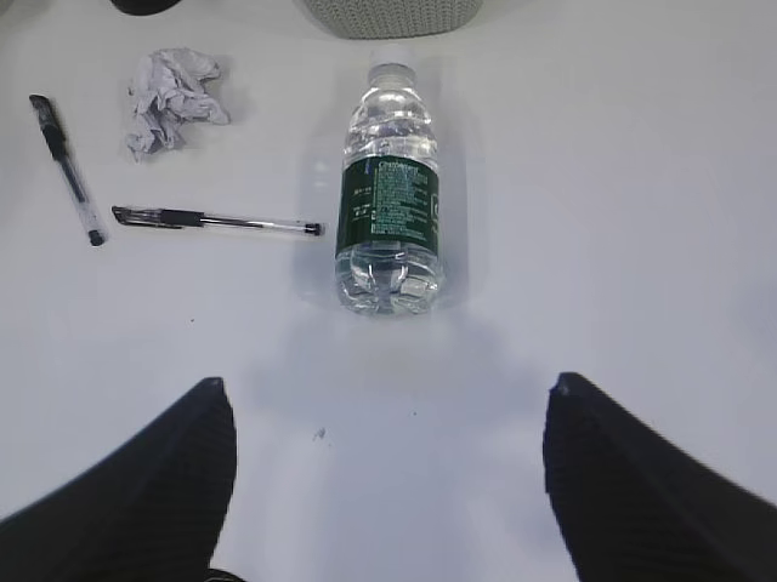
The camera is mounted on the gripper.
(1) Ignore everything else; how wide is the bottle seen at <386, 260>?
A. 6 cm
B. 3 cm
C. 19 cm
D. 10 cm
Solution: A
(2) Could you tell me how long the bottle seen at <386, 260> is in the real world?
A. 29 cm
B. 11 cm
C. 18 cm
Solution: C
